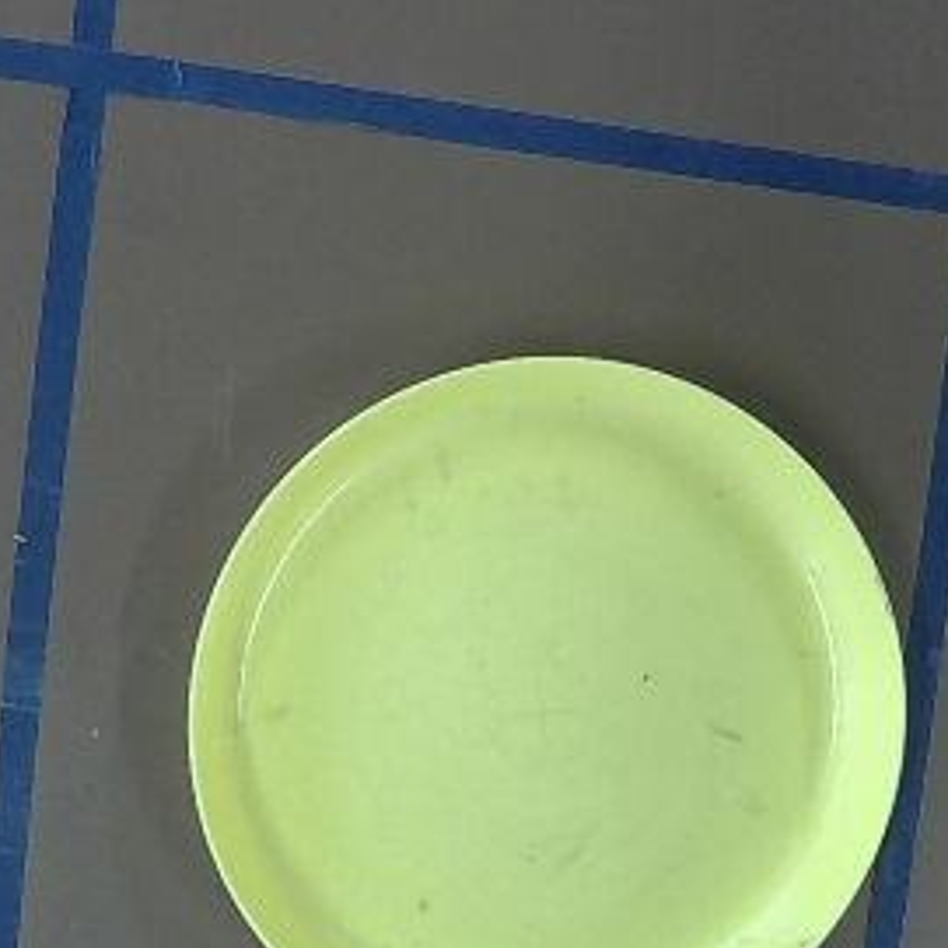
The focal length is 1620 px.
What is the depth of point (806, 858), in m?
0.432
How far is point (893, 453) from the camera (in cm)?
43.3
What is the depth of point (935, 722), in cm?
44.1
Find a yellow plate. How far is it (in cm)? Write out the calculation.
Pixel: (550, 676)
Edges: (190, 717), (900, 717)
Span in the image = 900 - 190 = 710 px
Physical span ~ 18.5 cm
Depth = focal length * physical span / span in the image = 1620 * 18.5 / 710 = 42.2 cm
